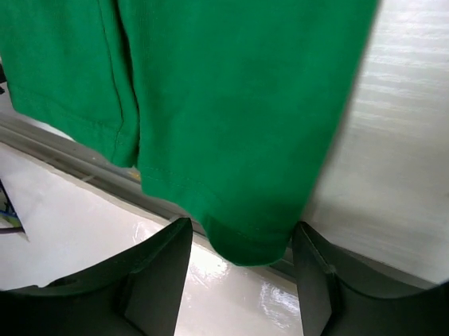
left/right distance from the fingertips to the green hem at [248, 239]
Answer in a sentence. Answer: The left-right offset of the green hem at [248, 239] with respect to the end effector is 3 millimetres to the right.
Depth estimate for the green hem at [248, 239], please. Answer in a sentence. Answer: The range from the camera to the green hem at [248, 239] is 150 millimetres.
